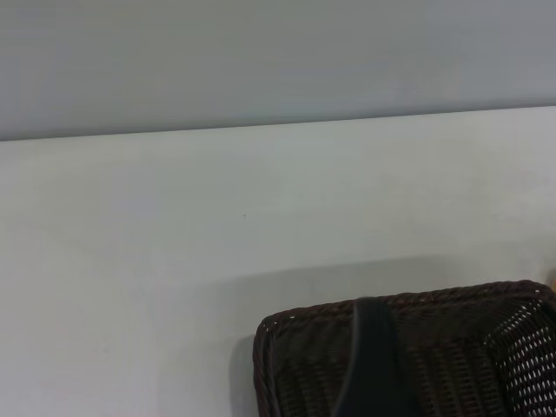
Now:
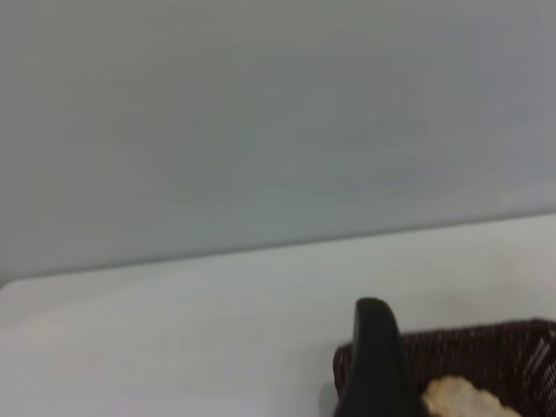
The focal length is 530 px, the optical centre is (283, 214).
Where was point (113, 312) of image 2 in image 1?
out of view
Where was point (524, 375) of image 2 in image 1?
[486, 335]
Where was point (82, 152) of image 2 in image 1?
out of view
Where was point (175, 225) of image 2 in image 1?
[36, 87]
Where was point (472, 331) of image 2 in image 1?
[444, 292]
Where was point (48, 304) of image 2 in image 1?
out of view
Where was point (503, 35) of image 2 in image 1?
out of view
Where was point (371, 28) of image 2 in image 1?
out of view
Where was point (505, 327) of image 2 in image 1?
[482, 288]
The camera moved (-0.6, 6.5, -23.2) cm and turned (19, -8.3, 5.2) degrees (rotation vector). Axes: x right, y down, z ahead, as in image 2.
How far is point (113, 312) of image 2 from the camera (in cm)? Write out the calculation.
Same point in image 1: out of view, so can't triangulate
Depth by eye ≈ 78.1 cm
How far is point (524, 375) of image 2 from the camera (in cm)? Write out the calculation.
Same point in image 1: (486, 335)
Lens distortion: small
With the camera's turn undone = (486, 335) rotated by (-19, 8.3, -5.2) degrees = (641, 534)
Disparity in y = 534 − 375 = 159 px
Pixels from centre = 534 − 214 = 320 px
Depth = (focal length × move down − pixels from centre × move ahead) ÷ disparity = (530 × 6.5 − 320 × (-23.2)) ÷ 159 = (3445 − (-7424)) ÷ 159 = 10869 ÷ 159 = 68.4 cm
